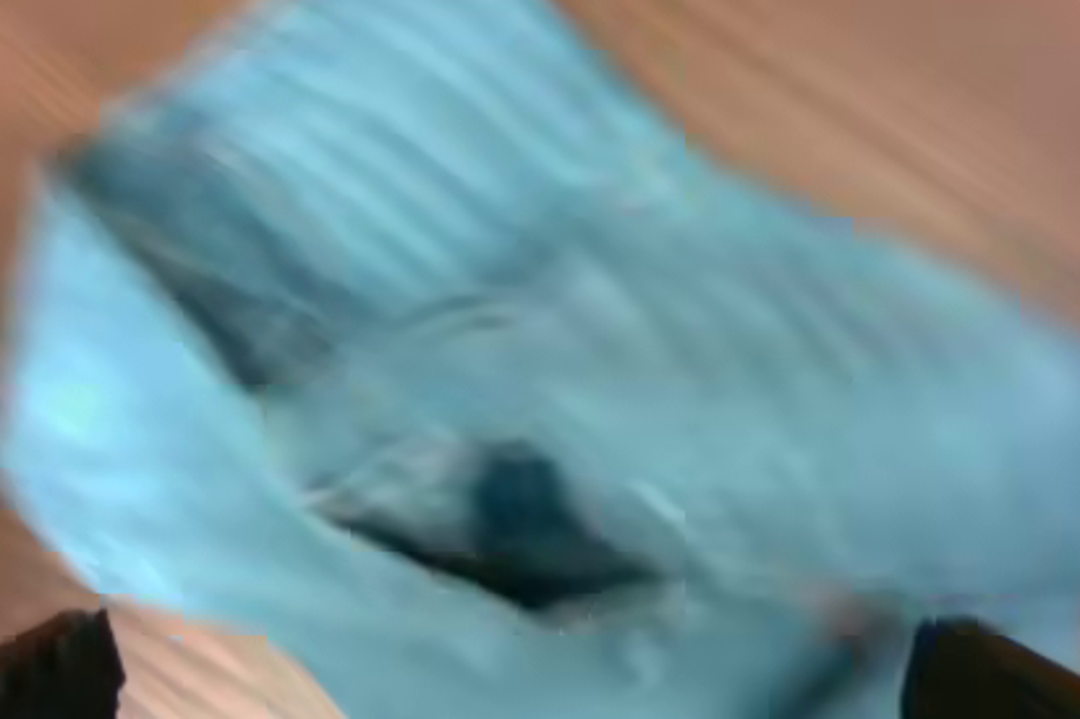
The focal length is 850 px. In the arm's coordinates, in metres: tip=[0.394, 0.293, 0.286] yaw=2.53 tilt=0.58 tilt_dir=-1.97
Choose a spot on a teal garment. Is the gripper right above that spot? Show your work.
Teal garment: pixel (404, 270)
Going straight down, the gripper lands at: (604, 516)
Error right in the image ≈ -0.094 m
Error up in the image ≈ 0.115 m
Image right, in the arm's axes = (cos(yaw), sin(yaw)) = (cos(2.53), sin(2.53)) = (-0.819, 0.574)
Image up, in the arm's axes = (-sin(yaw), cos(yaw)) = (-0.574, -0.819)
Move = error right × image right + error up × image up = -0.094 × (-0.819, 0.574) + 0.115 × (-0.574, -0.819) = (0.011, -0.148) m
New position = tip + move = (0.394, 0.293) + (0.011, -0.148) = (0.405, 0.145) m
Length of the move = √(0.011² + (-0.148)²) = 0.148 m
Lined up (within 0.02 m)? 0.148 ≥ 0.02, so no
